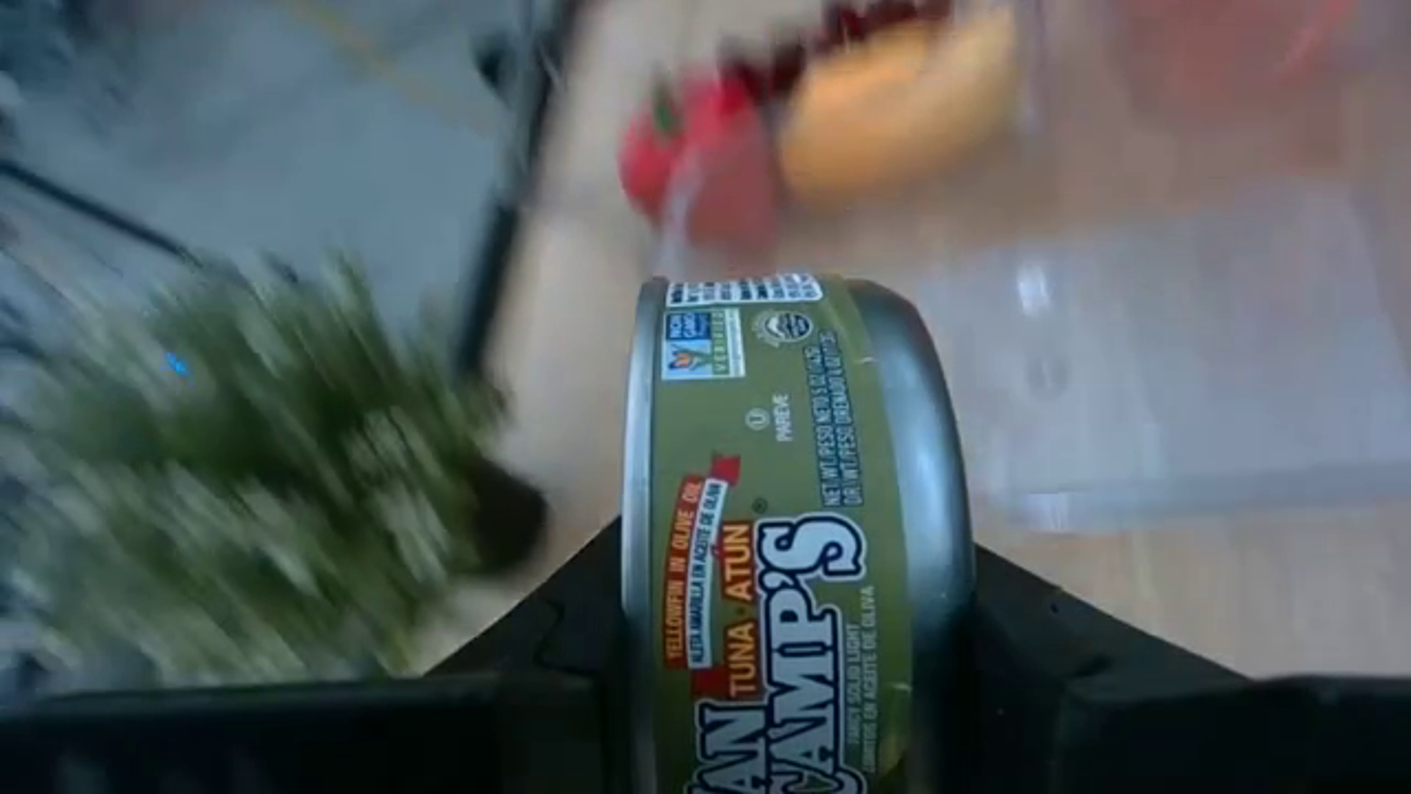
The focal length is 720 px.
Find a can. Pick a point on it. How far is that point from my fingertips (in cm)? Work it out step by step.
Where the fingertips would meet: at (777, 529), depth ≈ 11.0 cm
Can: at (801, 559), depth ≈ 7.1 cm
Forward = object depth - fingertip depth = 7.1 - 11.0 = -3.9 cm
Right of the fingertips ≈ -0.1 cm
Down from the fingertips ≈ -0.4 cm
Straight-line distance = √(forward² + right² + down²) = √((-3.9)² + (-0.1)² + (-0.4)²) = 3.9 cm
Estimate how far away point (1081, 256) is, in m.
0.293
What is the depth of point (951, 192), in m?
0.335
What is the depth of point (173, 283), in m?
0.256
